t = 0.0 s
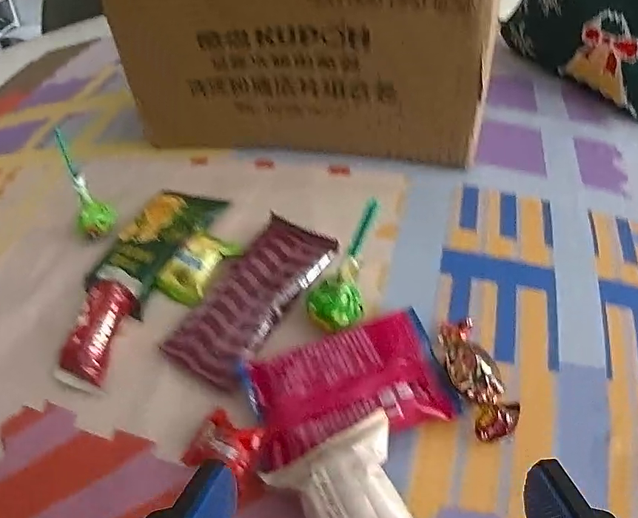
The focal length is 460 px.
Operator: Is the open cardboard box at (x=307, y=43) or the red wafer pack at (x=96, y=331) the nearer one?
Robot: the red wafer pack
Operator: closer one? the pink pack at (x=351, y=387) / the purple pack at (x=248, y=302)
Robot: the pink pack
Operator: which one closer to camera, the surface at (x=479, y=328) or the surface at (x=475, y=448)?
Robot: the surface at (x=475, y=448)
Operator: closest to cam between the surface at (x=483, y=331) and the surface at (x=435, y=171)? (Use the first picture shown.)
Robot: the surface at (x=483, y=331)
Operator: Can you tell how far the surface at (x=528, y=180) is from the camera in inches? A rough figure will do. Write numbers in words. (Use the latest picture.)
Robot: eleven inches
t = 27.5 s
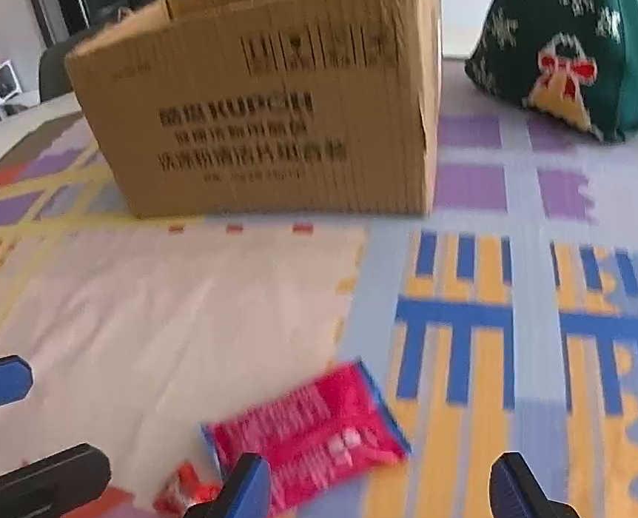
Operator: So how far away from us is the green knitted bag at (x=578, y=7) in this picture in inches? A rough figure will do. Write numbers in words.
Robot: eleven inches
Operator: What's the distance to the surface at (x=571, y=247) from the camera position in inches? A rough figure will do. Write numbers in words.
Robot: ten inches
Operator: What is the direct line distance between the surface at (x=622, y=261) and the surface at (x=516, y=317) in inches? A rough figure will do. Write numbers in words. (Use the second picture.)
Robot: three inches
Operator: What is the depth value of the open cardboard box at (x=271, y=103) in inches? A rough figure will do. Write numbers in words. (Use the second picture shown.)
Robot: ten inches
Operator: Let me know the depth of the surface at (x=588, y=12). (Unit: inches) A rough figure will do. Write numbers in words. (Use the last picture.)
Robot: eleven inches
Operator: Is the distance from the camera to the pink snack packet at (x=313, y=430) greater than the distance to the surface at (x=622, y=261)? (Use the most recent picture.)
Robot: no
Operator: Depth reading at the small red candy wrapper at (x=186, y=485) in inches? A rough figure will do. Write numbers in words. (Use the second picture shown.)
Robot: seven inches
